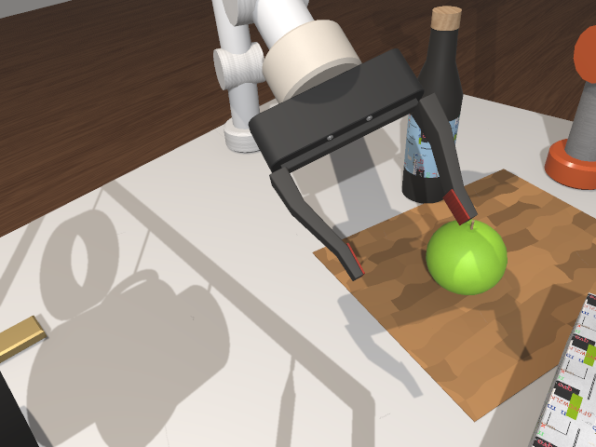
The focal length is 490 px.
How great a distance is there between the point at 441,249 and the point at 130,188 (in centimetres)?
45.0

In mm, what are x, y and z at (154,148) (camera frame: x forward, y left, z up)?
(2121, 617, 322)

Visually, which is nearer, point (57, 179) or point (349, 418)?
point (349, 418)

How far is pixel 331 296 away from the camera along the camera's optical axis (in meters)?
0.523

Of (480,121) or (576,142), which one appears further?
(480,121)

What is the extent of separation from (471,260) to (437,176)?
0.578ft

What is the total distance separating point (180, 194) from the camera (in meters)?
0.692

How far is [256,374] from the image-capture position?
0.452 meters

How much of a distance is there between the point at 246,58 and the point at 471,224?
0.401 m

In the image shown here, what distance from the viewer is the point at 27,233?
0.639m

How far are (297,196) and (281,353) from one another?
0.581 feet

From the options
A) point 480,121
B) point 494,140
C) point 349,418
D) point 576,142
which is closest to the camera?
point 349,418

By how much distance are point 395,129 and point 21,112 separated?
7.646 ft

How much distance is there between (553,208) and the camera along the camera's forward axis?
2.034 ft

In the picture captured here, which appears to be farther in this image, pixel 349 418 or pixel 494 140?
pixel 494 140

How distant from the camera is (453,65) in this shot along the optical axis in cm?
54.7

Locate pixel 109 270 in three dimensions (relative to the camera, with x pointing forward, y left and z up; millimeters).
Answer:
(574, 219, -55)

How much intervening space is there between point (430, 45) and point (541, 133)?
33.4cm

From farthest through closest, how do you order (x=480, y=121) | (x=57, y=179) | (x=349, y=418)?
(x=57, y=179) > (x=480, y=121) > (x=349, y=418)

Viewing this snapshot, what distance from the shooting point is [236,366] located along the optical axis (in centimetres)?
46.0

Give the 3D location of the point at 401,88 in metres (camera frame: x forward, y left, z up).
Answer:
(0.379, -0.080, 0.104)

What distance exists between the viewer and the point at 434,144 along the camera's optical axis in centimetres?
38.9

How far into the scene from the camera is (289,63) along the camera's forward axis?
37.1cm
